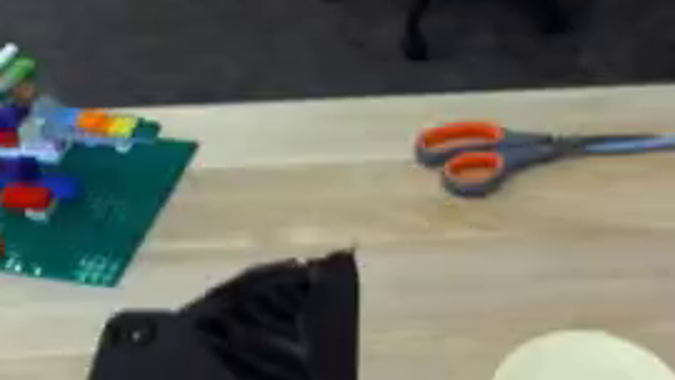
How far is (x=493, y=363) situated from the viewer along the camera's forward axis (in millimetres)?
544

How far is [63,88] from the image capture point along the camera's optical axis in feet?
8.033

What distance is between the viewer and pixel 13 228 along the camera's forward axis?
660 mm

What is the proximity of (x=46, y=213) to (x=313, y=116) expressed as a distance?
225 millimetres

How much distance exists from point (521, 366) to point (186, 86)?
1976 mm

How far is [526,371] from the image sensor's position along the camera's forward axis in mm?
533

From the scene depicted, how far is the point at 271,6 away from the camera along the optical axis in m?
2.707

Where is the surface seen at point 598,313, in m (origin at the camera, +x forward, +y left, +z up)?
(0.568, -0.165, -0.078)

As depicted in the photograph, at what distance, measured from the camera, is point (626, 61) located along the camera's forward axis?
2.365 metres

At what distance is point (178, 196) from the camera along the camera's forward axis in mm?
681

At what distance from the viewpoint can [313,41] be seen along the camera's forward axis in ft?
8.341

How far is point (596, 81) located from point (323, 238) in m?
1.823

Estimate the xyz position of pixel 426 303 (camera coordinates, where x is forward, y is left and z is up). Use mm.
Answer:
(584, -58, -73)

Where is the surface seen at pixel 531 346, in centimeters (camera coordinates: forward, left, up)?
(54.5, -11.7, -9.4)

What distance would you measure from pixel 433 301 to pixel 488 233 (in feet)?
0.244

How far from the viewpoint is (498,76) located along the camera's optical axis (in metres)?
2.351
